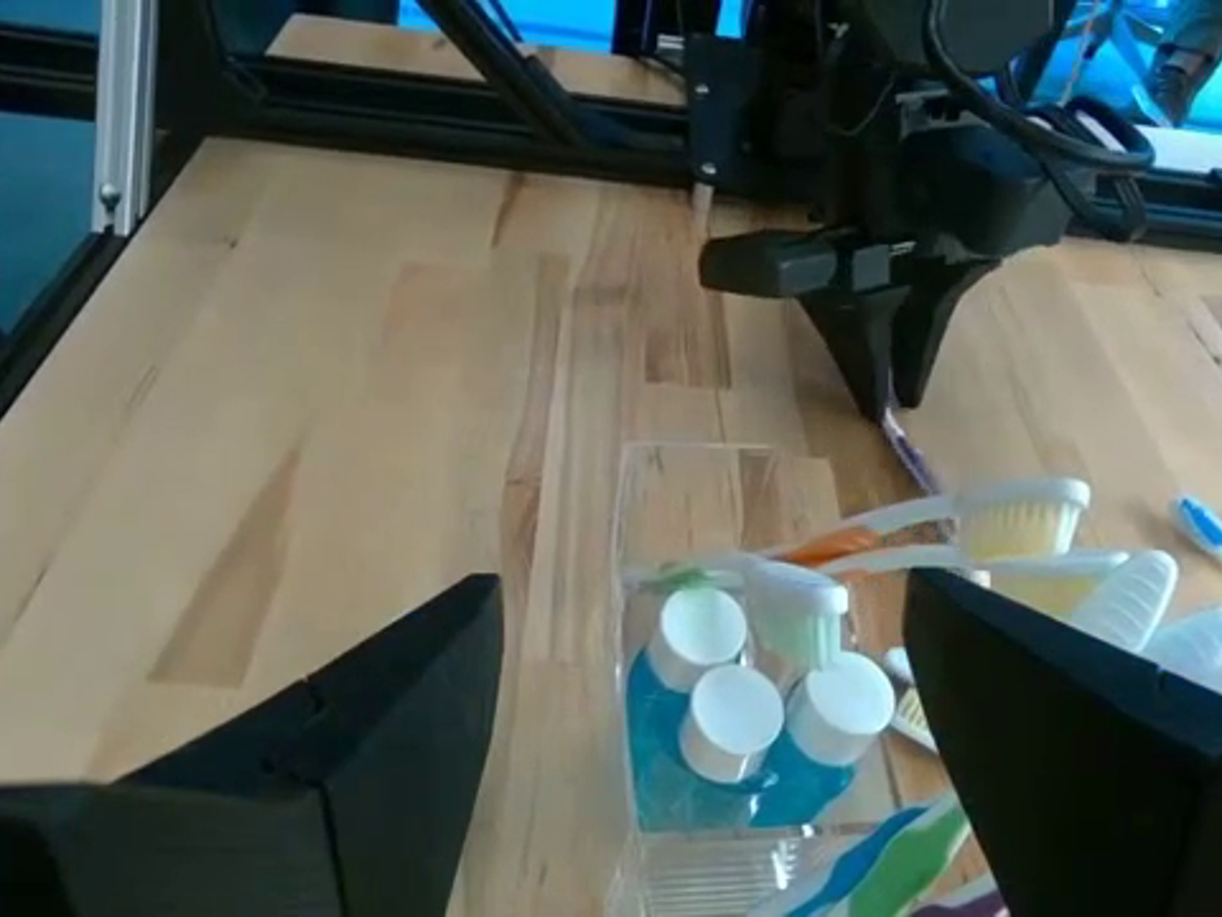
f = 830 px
The physical width of the white cap at x=734, y=717 comes out to 2 cm.
Edge to edge, the white-capped blue bottle at x=841, y=701 spans 2 cm.
The true length of the white-capped blue bottle at x=841, y=701, not its pixel size, is 5 cm.
